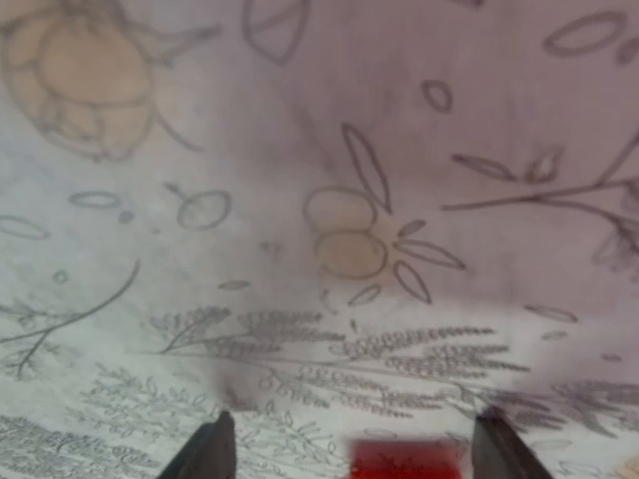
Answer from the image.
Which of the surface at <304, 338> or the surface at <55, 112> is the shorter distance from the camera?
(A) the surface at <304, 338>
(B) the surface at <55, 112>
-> (B) the surface at <55, 112>
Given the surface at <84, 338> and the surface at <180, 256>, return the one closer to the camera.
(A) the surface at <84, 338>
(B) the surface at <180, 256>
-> (B) the surface at <180, 256>
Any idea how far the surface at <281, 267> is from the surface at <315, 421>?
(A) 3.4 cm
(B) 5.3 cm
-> (B) 5.3 cm
